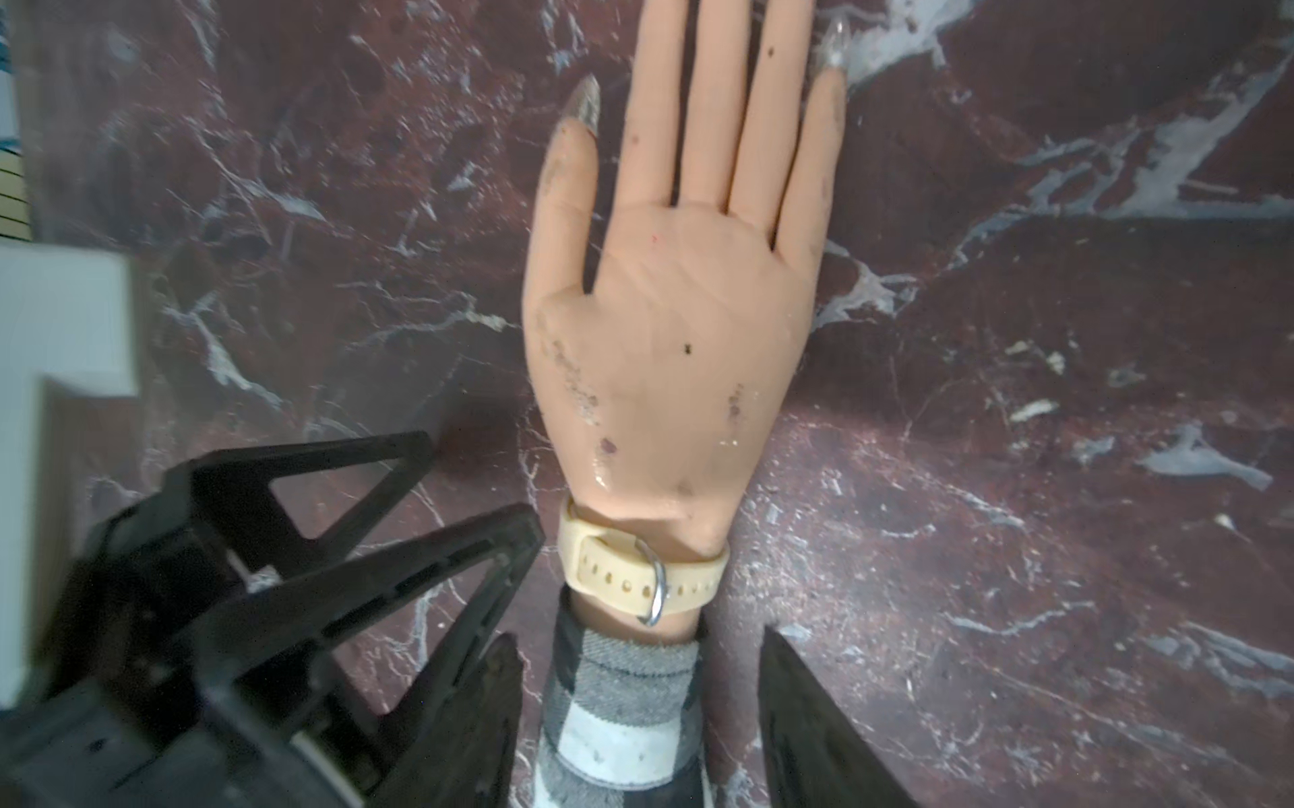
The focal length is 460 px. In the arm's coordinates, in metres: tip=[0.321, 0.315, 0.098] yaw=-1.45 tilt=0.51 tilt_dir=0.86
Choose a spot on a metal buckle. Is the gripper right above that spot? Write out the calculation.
Metal buckle: pixel (662, 584)
Going straight down, the gripper lands at: (693, 560)
Offset right in the image ≈ -0.007 m
Offset up in the image ≈ -0.005 m
Image right, in the arm's axes = (cos(yaw), sin(yaw)) = (cos(-1.45), sin(-1.45)) = (0.121, -0.993)
Image up, in the arm's axes = (-sin(yaw), cos(yaw)) = (0.993, 0.121)
Move = offset right * image right + offset up * image up = -0.007 * (0.121, -0.993) + (-0.005) * (0.993, 0.121) = (-0.006, 0.006) m
Target = tip + move = (0.321, 0.315) + (-0.006, 0.006) = (0.315, 0.321) m
Length of the move = sqrt((-0.006)^2 + 0.006^2) = 0.008 m
Lined up (within 0.02 m)? 0.008 < 0.02, so yes
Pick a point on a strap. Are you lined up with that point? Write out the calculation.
Strap: pixel (608, 570)
Going straight down, the gripper lands at: (693, 560)
Offset right in the image ≈ -0.022 m
Offset up in the image ≈ -0.002 m
Image right, in the arm's axes = (cos(yaw), sin(yaw)) = (cos(-1.45), sin(-1.45)) = (0.121, -0.993)
Image up, in the arm's axes = (-sin(yaw), cos(yaw)) = (0.993, 0.121)
Move = offset right * image right + offset up * image up = -0.022 * (0.121, -0.993) + (-0.002) * (0.993, 0.121) = (-0.005, 0.022) m
Target = tip + move = (0.321, 0.315) + (-0.005, 0.022) = (0.316, 0.337) m
Length of the move = sqrt((-0.005)^2 + 0.022^2) = 0.023 m
Lined up (within 0.02 m)? 0.023 >= 0.02, so no
